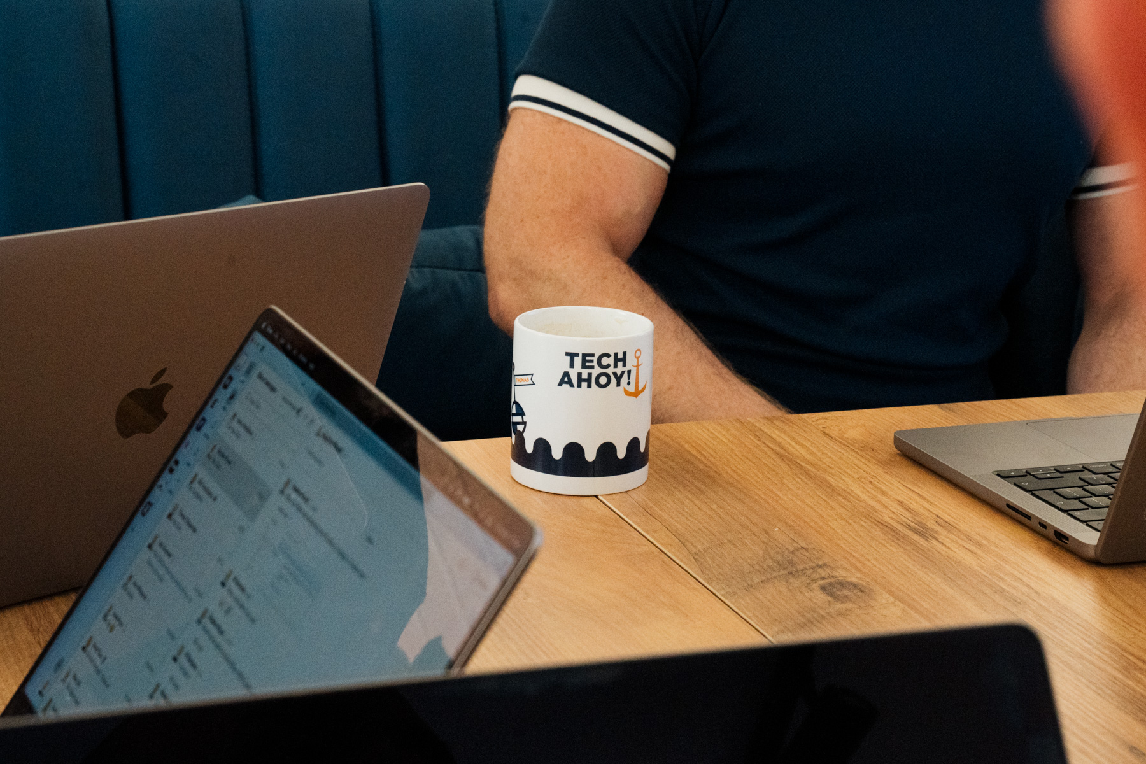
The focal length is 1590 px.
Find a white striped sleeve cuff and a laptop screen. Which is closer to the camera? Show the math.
White striped sleeve cuff: at (590, 117), depth ≈ 125.2 cm
Laptop screen: at (279, 556), depth ≈ 65.9 cm
Compare the depths: 65.9 < 125.2
Closer: laptop screen
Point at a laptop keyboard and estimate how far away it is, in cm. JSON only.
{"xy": [1071, 488], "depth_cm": 95.2}
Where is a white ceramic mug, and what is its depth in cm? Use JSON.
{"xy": [581, 400], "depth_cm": 93.9}
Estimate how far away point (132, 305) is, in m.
0.806
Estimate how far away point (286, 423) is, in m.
0.685
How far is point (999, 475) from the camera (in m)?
0.972
